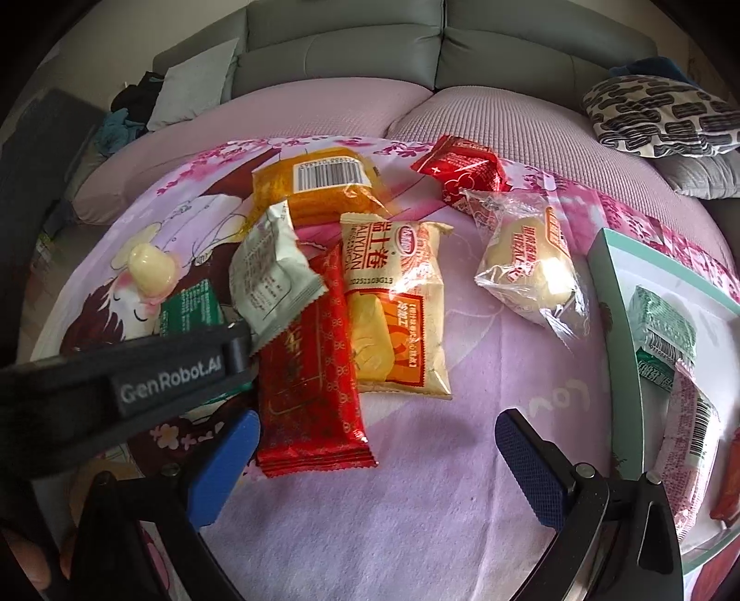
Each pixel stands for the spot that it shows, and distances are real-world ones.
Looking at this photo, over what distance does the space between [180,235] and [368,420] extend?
0.729ft

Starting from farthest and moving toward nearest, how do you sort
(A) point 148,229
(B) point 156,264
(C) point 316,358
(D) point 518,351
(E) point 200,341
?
(A) point 148,229
(B) point 156,264
(D) point 518,351
(C) point 316,358
(E) point 200,341

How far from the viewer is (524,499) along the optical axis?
99mm

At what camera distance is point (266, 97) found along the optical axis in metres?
0.533

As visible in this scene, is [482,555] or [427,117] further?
[427,117]

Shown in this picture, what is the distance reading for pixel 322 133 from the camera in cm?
36.0

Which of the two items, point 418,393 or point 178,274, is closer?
point 418,393

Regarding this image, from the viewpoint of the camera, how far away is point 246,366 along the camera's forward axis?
0.291ft

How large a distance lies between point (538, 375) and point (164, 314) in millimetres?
218

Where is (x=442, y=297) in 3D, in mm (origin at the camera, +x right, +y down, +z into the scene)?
(33, -14, 137)

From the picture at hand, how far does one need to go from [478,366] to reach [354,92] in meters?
0.659

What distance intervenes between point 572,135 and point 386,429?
51.2 centimetres

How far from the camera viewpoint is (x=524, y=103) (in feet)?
1.305

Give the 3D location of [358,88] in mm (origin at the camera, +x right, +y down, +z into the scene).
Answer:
(-41, -579, 511)

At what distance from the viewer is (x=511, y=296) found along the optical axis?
0.398 feet

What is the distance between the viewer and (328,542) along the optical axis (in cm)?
9.7

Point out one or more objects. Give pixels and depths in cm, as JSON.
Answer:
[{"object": "red packet", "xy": [310, 370], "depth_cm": 11.6}, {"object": "tray", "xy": [615, 287], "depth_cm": 12.5}]

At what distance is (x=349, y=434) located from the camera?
97 mm
